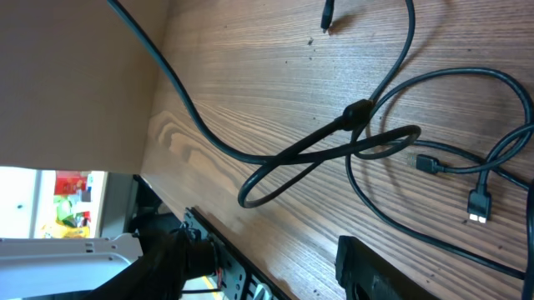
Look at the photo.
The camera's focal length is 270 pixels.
Straight-line range from the fingertips to the black plug at (325, 20): 13.2in.
